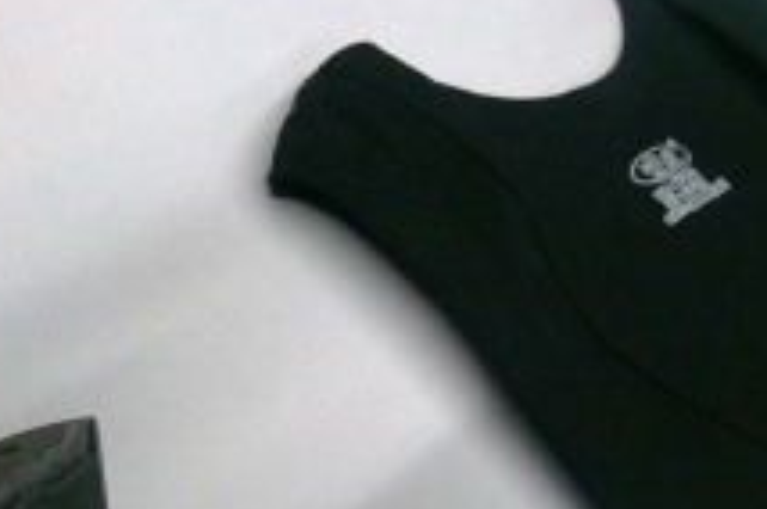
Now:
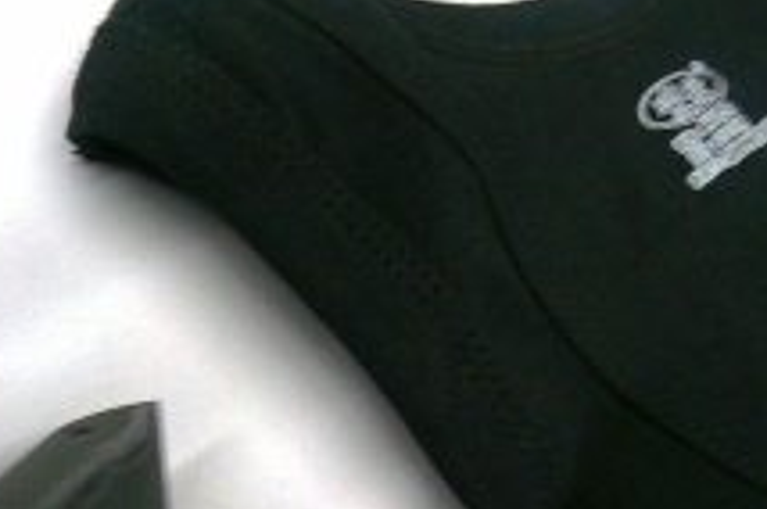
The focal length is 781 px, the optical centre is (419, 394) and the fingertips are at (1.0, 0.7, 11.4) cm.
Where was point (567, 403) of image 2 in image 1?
[583, 354]
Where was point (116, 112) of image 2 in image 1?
[305, 166]
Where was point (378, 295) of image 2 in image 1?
[468, 279]
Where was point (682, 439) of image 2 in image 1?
[659, 382]
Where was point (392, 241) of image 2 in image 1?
[476, 247]
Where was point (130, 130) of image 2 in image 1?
[314, 177]
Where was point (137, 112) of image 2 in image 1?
[319, 166]
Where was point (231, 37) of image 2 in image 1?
[374, 120]
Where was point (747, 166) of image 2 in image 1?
[705, 211]
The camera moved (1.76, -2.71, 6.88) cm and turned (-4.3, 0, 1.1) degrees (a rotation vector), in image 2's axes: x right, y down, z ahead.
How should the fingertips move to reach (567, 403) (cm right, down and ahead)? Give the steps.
Match in image 1: (583, 354)
Lens distortion: small
Corrected for the turn = (583, 354) rotated by (4.3, 0, -1.1) degrees = (583, 292)
Shift in y = 292 - 403 = -111 px
Pixels from centre = 292 - 394 = -102 px
Depth = (focal length * move down - pixels from centre * move ahead) / shift = (781 * (-2.71) - (-102) * 6.88) / (-111) = (-2116.51 - (-701.76)) / (-111) = -1414.75 / (-111) = 12.7 cm
Right of the camera = (x - centre x) * depth / focal length = (567 - 419) * 12.7 / 781 = 2.4 cm
Down from the camera = (y - centre y) * depth / focal length = (403 - 394) * 12.7 / 781 = 0.1 cm
Offset = (right, down, depth) - fingertips = (2.4, 0.1, 12.7) - (1.0, 0.7, 11.4) = (1.4, -0.6, 1.3) cm
If I closed now, would that point be between the fingertips? no
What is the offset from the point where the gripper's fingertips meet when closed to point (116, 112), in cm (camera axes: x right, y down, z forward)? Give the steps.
Match in image 1: (305, 166)
Lens distortion: small
Corrected for the turn = (305, 166) rotated by (4.3, 0, -1.1) degrees = (297, 103)
Shift in x = 297 - 116 = 181 px
Pixels from centre = 297 - 419 = -122 px
Depth = (focal length * move right - pixels from centre * move ahead) / shift = (781 * 1.76 - (-122) * 6.88) / 181 = (1374.56 - (-839.36)) / 181 = 2213.92 / 181 = 12.2 cm
Right of the camera = (x - centre x) * depth / focal length = (116 - 419) * 12.2 / 781 = -4.7 cm
Down from the camera = (y - centre y) * depth / focal length = (112 - 394) * 12.2 / 781 = -4.4 cm
Offset = (right, down, depth) - fingertips = (-4.7, -4.4, 12.2) - (1.0, 0.7, 11.4) = (-5.7, -5.1, 0.8) cm
If I closed now, would that point be between the fingertips? no
